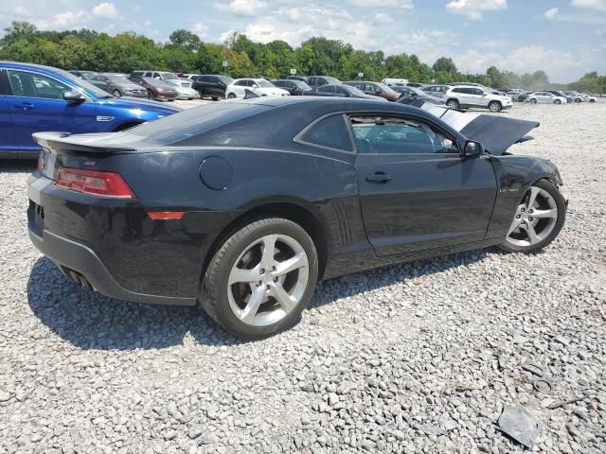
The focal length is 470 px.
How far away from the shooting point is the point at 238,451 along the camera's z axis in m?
2.09

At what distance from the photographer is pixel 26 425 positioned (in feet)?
7.10

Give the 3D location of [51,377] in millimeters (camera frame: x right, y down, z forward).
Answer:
(-1333, 801, 2492)

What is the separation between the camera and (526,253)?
453 cm

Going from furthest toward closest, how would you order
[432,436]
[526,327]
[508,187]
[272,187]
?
[508,187] → [526,327] → [272,187] → [432,436]

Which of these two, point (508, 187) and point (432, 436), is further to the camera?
point (508, 187)

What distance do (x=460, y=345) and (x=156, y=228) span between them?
1974mm

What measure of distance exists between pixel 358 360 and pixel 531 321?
1.39 metres

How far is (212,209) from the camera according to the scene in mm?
2537

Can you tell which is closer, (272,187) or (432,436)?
(432,436)

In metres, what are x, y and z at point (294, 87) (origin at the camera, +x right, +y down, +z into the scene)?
(-0.57, -8.88, 29.89)

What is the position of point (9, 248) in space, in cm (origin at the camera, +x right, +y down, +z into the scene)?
(-254, 18, 407)

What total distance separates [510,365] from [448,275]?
4.17 feet

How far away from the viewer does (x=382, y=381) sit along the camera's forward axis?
8.48ft

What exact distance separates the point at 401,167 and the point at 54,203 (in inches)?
88.0

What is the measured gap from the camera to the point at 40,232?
282cm

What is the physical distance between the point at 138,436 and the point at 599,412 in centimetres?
229

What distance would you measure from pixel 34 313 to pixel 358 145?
2.42 metres

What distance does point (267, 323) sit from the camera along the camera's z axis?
2898mm

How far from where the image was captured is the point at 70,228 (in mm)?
2537

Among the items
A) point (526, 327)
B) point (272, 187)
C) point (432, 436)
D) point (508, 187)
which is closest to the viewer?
point (432, 436)

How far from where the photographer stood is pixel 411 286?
3.74 metres

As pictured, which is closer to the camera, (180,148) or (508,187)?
(180,148)
